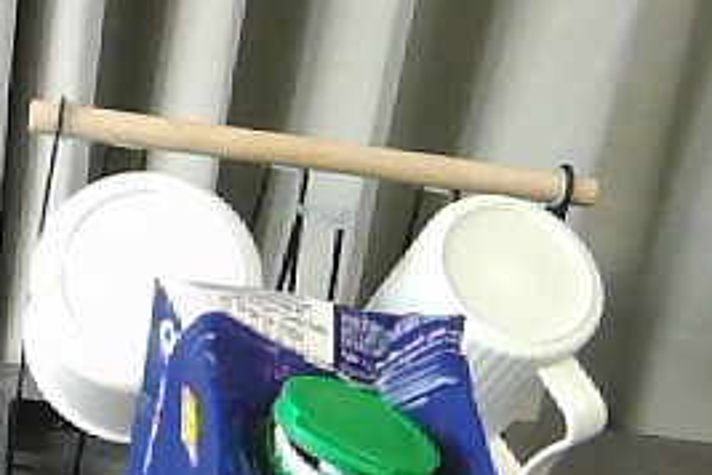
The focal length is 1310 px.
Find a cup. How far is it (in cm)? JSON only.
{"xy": [494, 262], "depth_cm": 50.1}
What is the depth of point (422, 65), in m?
0.711
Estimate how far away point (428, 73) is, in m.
0.714
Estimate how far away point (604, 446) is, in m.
0.741
